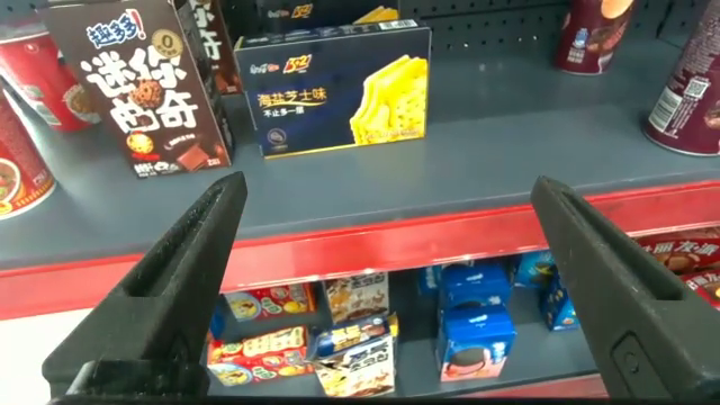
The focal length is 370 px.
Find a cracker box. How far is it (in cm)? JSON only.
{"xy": [338, 90], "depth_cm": 31.8}
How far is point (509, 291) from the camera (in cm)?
55.6
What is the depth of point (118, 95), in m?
0.284
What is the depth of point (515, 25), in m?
0.483
